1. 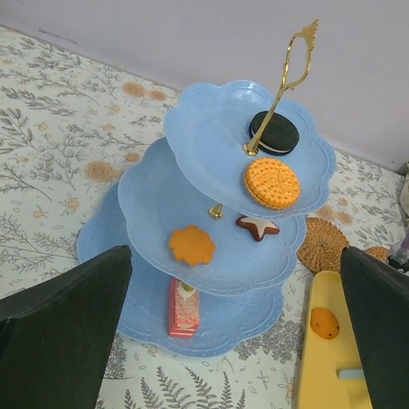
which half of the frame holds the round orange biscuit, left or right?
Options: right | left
right
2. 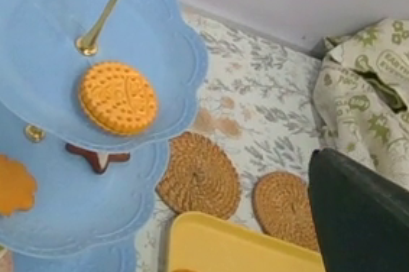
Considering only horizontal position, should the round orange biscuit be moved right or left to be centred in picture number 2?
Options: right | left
right
